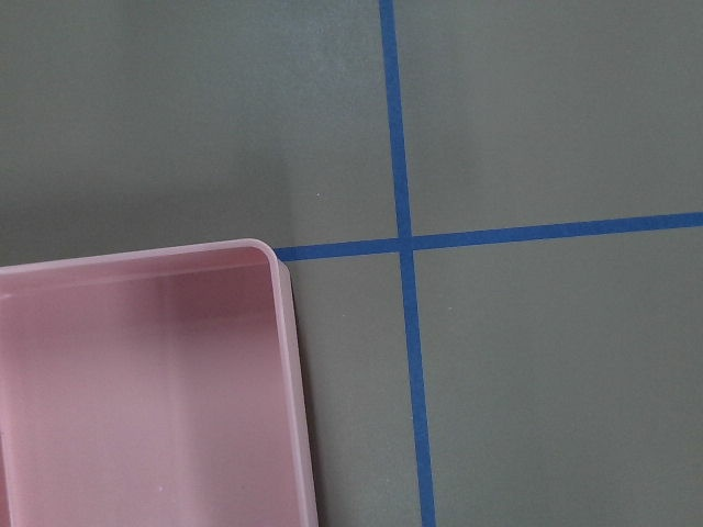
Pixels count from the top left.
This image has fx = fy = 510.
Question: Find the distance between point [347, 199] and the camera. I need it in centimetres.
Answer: 37.0 centimetres.

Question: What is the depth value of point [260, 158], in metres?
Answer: 0.372 metres.

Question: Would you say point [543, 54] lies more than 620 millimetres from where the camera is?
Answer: No.

